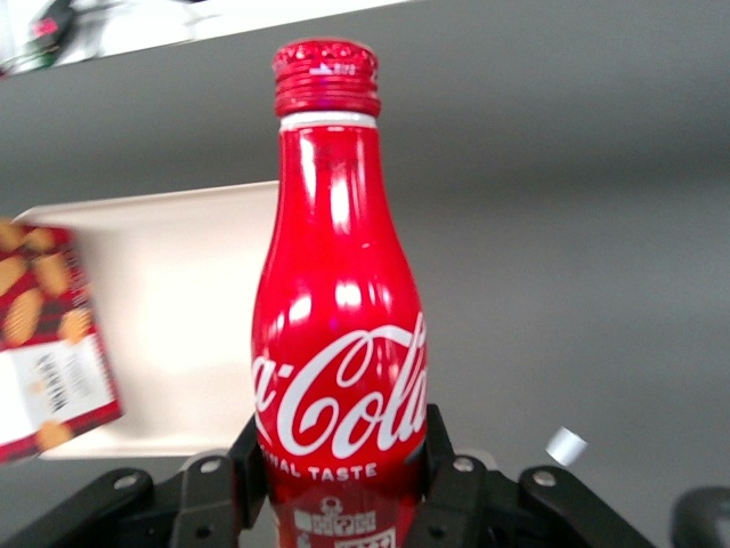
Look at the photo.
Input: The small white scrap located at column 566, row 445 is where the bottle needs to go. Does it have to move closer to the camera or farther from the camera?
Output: Farther.
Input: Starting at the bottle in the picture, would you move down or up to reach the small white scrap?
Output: Down.
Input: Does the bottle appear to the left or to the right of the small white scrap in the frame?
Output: Left.
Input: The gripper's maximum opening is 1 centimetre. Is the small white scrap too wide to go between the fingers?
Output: Yep.
